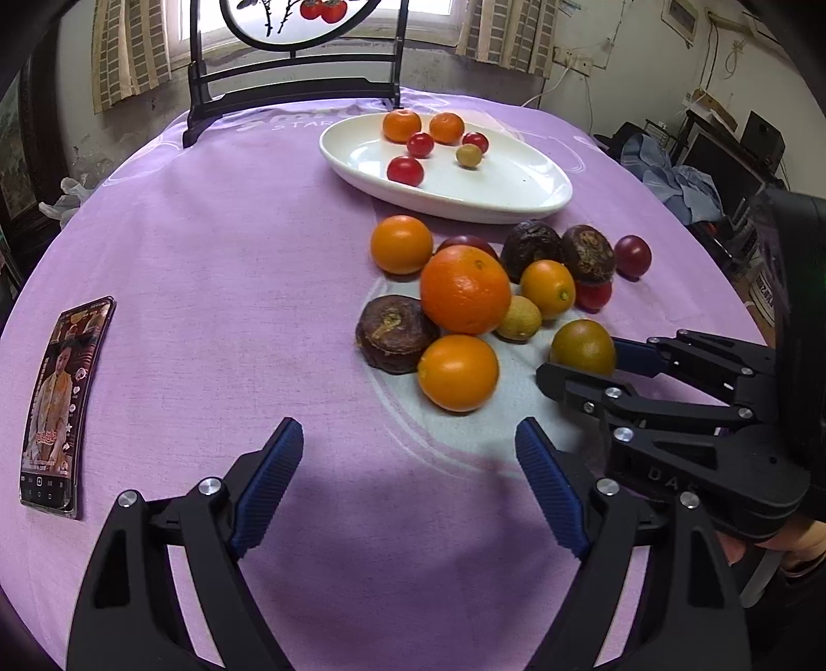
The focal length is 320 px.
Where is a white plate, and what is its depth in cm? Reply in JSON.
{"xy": [514, 185], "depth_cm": 29.7}
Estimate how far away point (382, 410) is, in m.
0.146
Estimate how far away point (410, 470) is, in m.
0.131
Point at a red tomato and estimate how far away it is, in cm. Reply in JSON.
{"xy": [406, 171], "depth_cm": 23.3}
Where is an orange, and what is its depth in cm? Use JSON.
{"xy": [465, 287], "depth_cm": 12.9}
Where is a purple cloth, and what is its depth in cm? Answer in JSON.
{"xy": [227, 248], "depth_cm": 19.9}
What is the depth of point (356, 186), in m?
0.224
